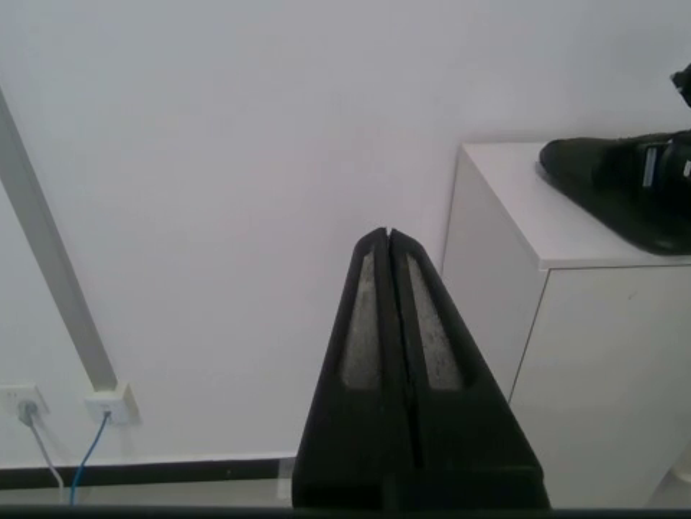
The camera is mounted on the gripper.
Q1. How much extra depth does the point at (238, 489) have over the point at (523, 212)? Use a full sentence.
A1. The additional distance from the camera to the point at (238, 489), beyond the point at (523, 212), is 44.3 cm.

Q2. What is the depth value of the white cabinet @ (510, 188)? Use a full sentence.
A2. Looking through the camera, the white cabinet @ (510, 188) is about 40.4 cm away.

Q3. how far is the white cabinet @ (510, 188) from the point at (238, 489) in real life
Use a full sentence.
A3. The distance of the point at (238, 489) from the white cabinet @ (510, 188) is about 69.1 cm.

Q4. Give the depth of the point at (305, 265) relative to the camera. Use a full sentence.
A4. The depth at the point at (305, 265) is 58.1 cm.

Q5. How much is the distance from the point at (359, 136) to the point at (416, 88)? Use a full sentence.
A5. distance from the point at (359, 136) to the point at (416, 88) is roughly 7.3 cm

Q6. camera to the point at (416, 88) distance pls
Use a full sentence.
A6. The camera sees the point at (416, 88) at a depth of 47.1 cm.

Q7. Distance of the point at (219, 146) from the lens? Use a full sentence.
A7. From where the picture was taken, the point at (219, 146) is about 49.1 cm away.

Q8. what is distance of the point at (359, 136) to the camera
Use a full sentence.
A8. The estimated depth of the point at (359, 136) from the camera is 49.3 cm.

